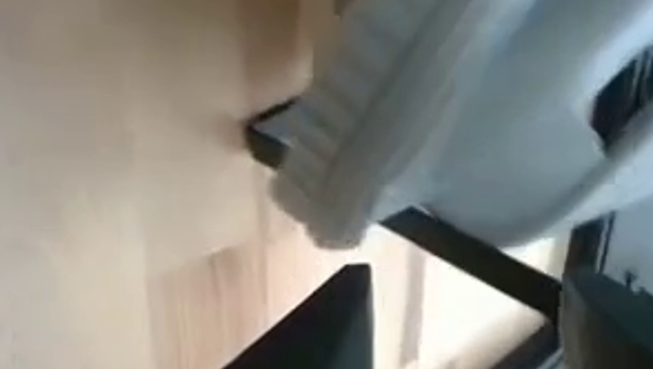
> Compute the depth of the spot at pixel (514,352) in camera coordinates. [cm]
about 42.0 centimeters
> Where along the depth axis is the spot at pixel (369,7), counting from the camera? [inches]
about 4.2 inches
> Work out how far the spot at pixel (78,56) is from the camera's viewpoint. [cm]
about 18.3 centimeters
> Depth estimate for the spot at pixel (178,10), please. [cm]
about 19.6 centimeters
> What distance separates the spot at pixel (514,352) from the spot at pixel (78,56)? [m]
about 0.320 meters
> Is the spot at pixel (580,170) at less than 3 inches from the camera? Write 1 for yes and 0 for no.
0
